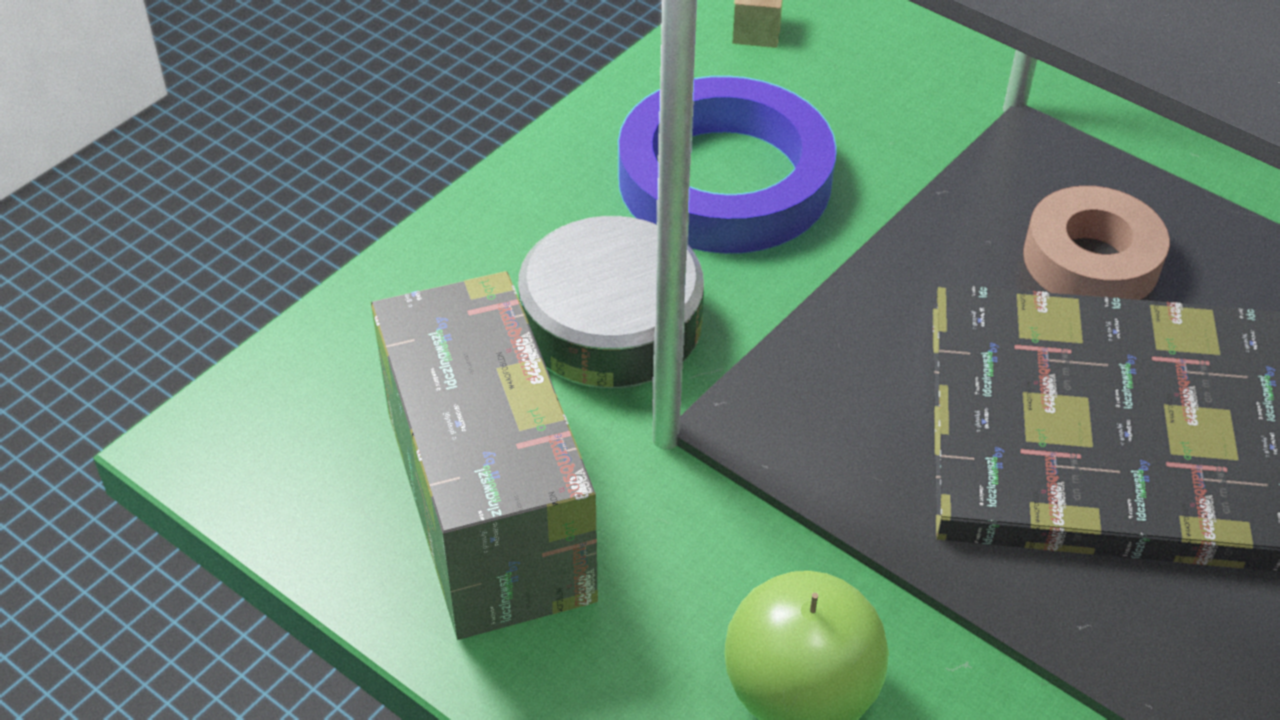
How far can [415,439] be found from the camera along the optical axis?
2.083 ft

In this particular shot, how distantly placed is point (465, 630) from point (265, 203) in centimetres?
145.0

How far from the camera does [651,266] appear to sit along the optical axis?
0.755 m

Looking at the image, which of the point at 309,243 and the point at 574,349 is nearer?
the point at 574,349

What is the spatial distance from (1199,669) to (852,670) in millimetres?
151

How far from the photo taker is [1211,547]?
671 mm

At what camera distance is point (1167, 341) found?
743 millimetres

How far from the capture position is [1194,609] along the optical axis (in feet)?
2.181

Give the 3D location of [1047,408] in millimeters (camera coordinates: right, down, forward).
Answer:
(177, 21, 716)

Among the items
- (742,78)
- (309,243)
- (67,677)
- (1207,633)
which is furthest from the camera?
(309,243)

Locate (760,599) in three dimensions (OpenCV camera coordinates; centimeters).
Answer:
(4.5, 8.9, 61.4)

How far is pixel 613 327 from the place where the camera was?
72.9 centimetres

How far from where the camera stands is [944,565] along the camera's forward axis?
0.678 metres

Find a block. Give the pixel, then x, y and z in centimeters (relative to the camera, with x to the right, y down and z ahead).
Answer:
(757,22), at (6.5, -18.7, 91.2)

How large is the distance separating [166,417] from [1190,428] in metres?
0.450

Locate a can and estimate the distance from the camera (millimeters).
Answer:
[602, 301], 739 millimeters

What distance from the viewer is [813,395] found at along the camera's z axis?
740mm

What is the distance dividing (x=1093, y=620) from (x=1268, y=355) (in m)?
0.165

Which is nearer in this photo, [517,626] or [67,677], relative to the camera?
[517,626]
